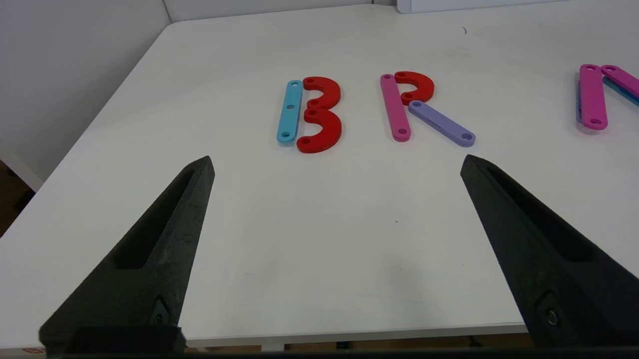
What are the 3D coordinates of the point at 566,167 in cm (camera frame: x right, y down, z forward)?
(22.7, -0.9, 28.9)

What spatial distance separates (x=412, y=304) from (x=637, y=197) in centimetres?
21.3

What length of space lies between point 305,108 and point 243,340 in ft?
0.857

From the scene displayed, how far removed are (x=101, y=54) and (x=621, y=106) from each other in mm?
669

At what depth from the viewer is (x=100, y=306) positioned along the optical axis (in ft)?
0.219

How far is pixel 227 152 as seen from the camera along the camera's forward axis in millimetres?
344

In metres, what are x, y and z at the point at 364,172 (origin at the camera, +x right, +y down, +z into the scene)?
(0.046, -0.004, 0.307)

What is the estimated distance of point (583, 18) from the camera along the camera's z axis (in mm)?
490

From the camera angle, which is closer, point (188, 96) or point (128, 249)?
point (128, 249)

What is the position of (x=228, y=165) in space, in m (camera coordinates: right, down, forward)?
(-0.090, -0.012, 0.330)

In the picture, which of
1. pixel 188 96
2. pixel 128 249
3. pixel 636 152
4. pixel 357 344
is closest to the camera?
pixel 128 249

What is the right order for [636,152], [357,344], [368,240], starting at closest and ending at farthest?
[357,344], [368,240], [636,152]

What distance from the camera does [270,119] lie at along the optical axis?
0.380 m

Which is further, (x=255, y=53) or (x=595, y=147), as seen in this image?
(x=255, y=53)

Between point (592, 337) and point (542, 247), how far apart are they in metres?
0.021

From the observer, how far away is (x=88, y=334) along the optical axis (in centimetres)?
6.1

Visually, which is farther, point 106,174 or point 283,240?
point 106,174

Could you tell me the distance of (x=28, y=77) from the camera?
373 mm

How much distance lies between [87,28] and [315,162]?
0.398 m

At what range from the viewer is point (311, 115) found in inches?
14.35

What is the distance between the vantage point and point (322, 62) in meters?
0.467

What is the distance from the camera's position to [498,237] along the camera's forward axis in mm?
101

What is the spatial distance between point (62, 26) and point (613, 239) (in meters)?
0.627
